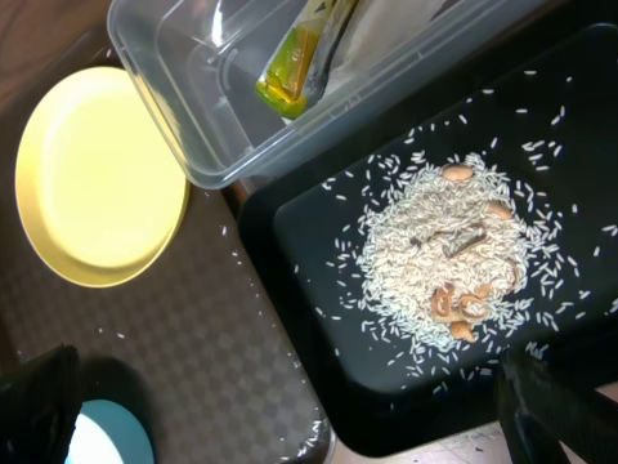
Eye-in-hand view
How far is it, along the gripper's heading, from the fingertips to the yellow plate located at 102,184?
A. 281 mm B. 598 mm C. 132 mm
A.
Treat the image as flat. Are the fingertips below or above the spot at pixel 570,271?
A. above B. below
B.
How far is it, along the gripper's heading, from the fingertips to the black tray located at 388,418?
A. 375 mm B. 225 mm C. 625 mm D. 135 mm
D.
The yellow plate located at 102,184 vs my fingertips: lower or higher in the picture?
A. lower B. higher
B.
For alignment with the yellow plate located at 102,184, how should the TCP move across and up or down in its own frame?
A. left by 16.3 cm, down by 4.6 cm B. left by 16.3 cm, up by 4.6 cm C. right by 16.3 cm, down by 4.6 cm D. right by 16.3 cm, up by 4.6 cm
A.
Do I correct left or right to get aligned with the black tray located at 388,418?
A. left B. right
B.
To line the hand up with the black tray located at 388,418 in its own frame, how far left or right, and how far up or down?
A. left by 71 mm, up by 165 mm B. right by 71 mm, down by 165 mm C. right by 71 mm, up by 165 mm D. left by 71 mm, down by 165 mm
B.
